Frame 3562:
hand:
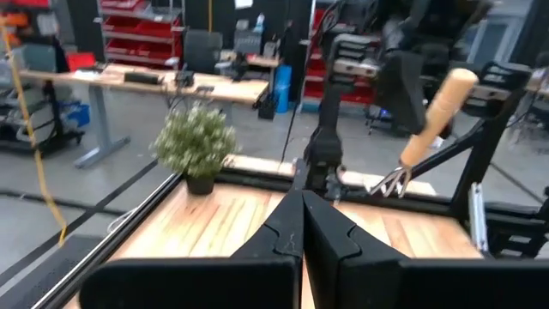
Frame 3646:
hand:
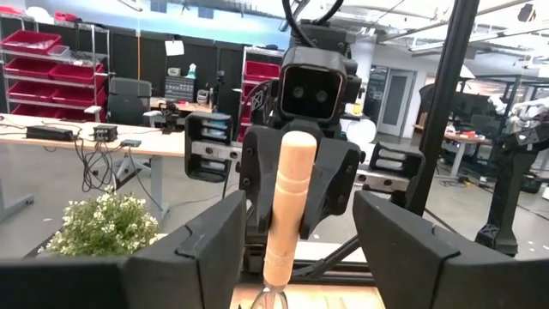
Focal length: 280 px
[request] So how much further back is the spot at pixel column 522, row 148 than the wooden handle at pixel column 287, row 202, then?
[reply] Approximately 20.1 inches.
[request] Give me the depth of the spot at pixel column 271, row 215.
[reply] Approximately 5.8 inches.
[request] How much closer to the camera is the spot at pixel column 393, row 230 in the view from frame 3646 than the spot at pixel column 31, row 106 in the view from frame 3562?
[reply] 86.2 inches.
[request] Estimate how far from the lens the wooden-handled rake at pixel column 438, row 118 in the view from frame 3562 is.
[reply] Approximately 8.3 inches.
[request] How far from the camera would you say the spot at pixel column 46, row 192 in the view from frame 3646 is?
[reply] Approximately 106.1 inches.
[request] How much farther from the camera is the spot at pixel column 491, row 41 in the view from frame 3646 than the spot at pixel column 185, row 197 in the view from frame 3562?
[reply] 161.4 inches.
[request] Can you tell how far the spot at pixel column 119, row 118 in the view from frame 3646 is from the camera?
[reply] Approximately 127.6 inches.
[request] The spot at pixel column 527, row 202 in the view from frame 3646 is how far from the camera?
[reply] Approximately 164.6 inches.
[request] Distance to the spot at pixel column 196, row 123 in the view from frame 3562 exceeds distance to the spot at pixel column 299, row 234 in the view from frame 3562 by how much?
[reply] Approximately 20.7 inches.
